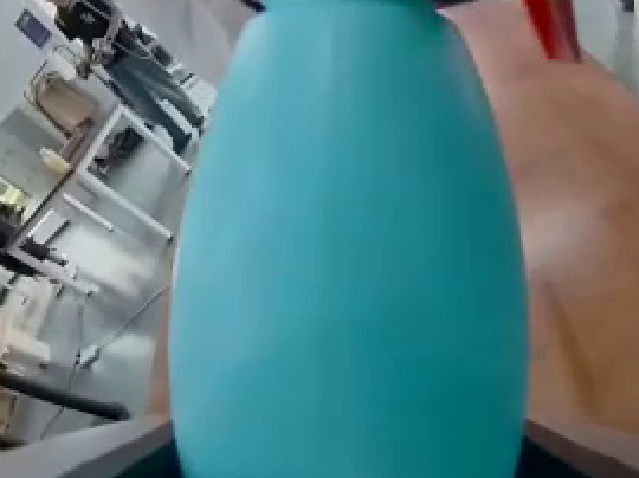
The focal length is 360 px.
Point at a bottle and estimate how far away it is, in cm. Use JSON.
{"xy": [346, 285], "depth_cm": 4.6}
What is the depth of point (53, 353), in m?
2.32
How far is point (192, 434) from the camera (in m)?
0.05
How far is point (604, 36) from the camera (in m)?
1.34
